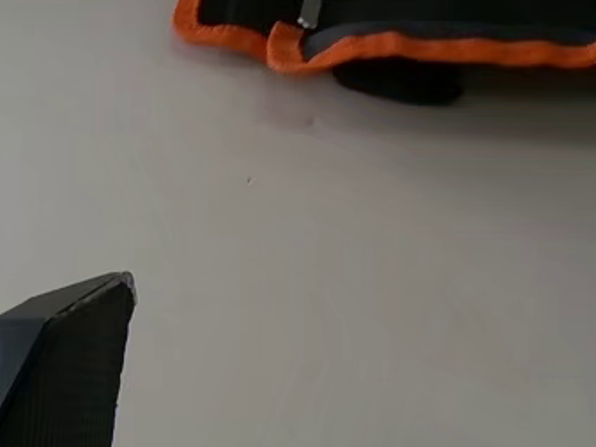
the spot at 320,175 vs the spot at 50,386 nearer: The spot at 50,386.
the spot at 306,0 vs the spot at 73,292 nearer: The spot at 73,292.
true distance the spot at 301,112 to the spot at 320,175: 3.3 centimetres.
estimated 3D distance, the spot at 455,110 to the spot at 306,0: 7.7 centimetres.
true distance the spot at 73,292 to the spot at 50,386: 2.2 centimetres.
the spot at 363,7 distance from lens: 26.4 centimetres.
the spot at 455,110 observed depth: 23.6 centimetres.
depth to the spot at 301,112: 23.6 centimetres.
